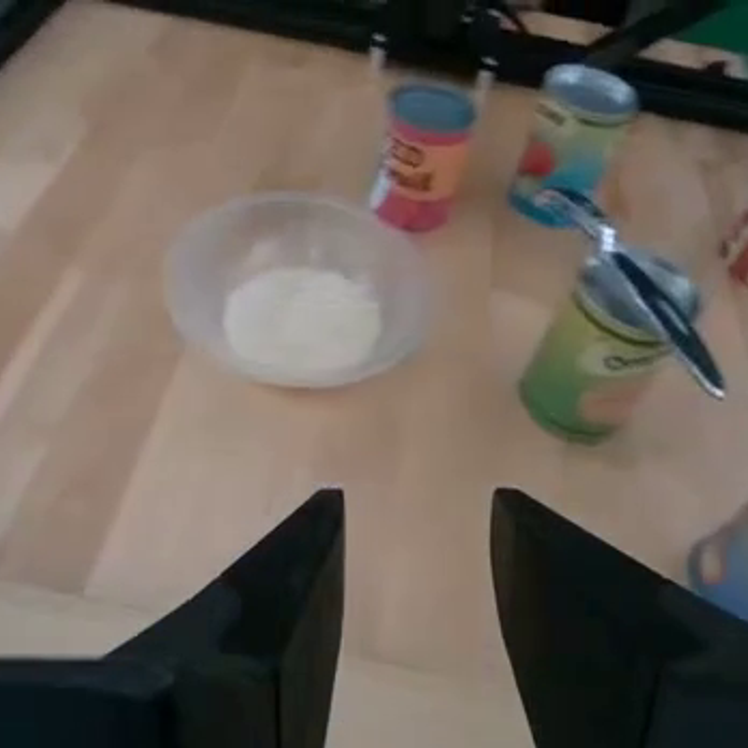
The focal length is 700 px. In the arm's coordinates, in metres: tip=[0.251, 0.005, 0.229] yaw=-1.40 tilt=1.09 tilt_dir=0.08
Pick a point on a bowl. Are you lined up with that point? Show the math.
Bowl: at (297, 284)
Going straight down, the gripper lands: below the picture
Gap right in the picture ~ -0.013 m
Gap up in the picture ~ 0.301 m
Picture right, in the arm's axes = (cos(yaw), sin(yaw)) = (cos(-1.40), sin(-1.40)) = (0.170, -0.985)
Picture up, in the arm's axes = (-sin(yaw), cos(yaw)) = (0.985, 0.170)
Move = gap right * picture right + gap up * picture up = -0.013 * (0.170, -0.985) + 0.301 * (0.985, 0.170) = (0.294, 0.064) m
Goal = tip + move = (0.251, 0.005) + (0.294, 0.064) = (0.545, 0.069) m
Distance to move = sqrt(0.294**2 + 0.064**2) = 0.301 m
Lined up (within 0.02 m)? 0.301 >= 0.02, so no
